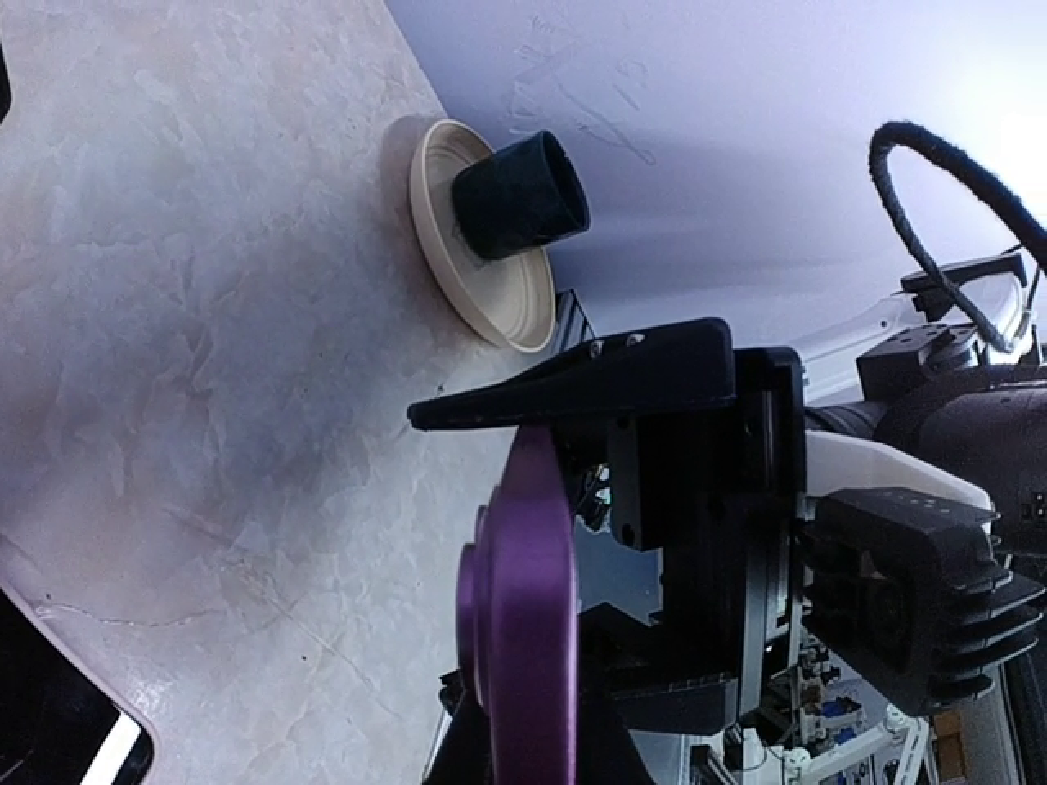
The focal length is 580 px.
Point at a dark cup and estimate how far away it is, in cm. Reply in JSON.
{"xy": [521, 193], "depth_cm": 41.3}
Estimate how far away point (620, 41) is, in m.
0.490
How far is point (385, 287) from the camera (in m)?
0.341
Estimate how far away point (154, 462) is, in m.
0.179
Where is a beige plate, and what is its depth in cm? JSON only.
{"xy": [504, 295], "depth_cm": 48.5}
